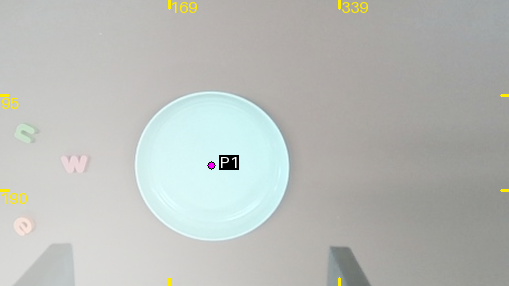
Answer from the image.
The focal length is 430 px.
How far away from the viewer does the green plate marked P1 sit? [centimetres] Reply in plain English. Somewhere near 57 centimetres.
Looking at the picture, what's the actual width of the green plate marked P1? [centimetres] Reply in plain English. 20 centimetres
